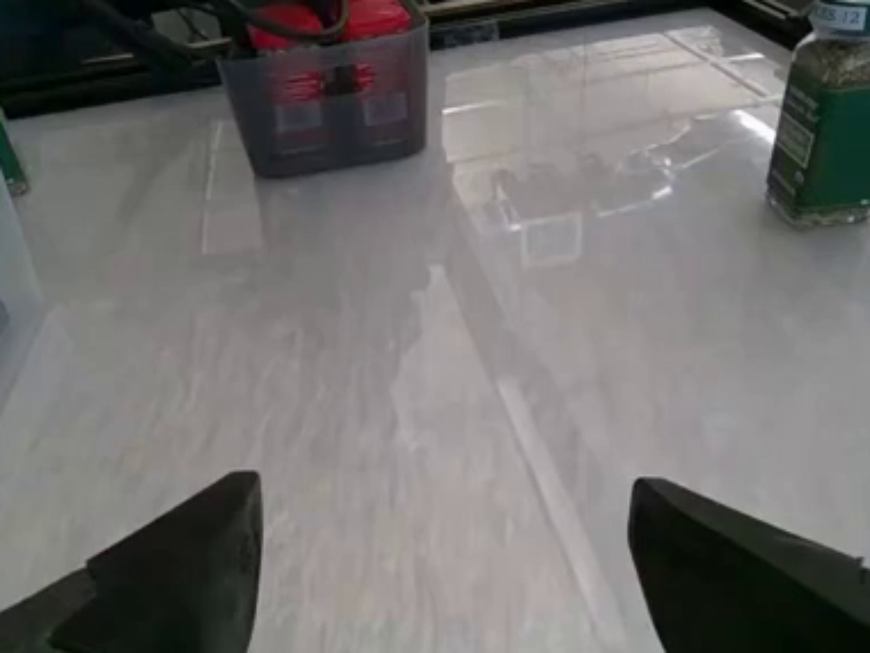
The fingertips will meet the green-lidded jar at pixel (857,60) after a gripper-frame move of 20.9 centimeters to the right, 7.4 centimeters up and 27.6 centimeters forward.
